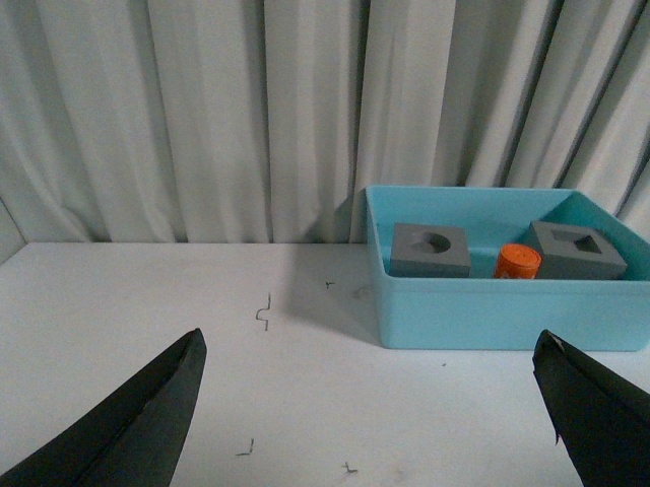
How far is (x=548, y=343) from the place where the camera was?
0.10 m

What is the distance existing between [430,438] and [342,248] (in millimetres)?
332

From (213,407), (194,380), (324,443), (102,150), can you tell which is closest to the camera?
(194,380)

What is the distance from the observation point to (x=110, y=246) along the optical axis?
634mm

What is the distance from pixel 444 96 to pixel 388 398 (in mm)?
385

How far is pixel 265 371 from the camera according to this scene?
427mm

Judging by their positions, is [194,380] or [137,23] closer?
[194,380]

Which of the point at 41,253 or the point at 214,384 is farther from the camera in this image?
the point at 41,253

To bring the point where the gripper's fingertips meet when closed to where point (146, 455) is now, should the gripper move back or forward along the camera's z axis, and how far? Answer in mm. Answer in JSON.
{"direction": "back", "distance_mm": 28}

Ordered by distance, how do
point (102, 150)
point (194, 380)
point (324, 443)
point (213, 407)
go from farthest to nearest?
point (102, 150) > point (213, 407) > point (324, 443) > point (194, 380)

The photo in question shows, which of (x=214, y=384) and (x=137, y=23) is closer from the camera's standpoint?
(x=214, y=384)

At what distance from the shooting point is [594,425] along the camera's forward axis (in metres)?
0.08

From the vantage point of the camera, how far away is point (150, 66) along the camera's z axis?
0.51 metres

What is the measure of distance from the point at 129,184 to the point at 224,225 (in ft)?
0.48

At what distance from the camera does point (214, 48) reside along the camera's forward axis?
0.48 metres

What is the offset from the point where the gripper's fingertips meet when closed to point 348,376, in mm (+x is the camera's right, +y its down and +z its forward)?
(16, 111, 320)

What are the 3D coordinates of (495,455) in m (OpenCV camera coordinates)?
(0.147, 0.178, 0.347)

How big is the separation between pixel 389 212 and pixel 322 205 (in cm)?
10.0

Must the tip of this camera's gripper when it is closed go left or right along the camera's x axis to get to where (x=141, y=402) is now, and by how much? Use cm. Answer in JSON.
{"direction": "left", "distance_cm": 4.2}

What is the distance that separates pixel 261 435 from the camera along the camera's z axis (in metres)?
0.36

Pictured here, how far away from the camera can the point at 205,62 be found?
1.611ft

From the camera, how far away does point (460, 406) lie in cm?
39.2

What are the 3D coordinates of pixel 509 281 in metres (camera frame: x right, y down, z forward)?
(0.178, 0.031, 0.390)

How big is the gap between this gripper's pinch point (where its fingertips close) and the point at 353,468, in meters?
0.29

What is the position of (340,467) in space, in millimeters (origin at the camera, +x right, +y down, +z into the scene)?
(13, 183, 338)

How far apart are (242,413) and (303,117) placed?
361 mm

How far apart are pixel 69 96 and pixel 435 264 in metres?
0.49
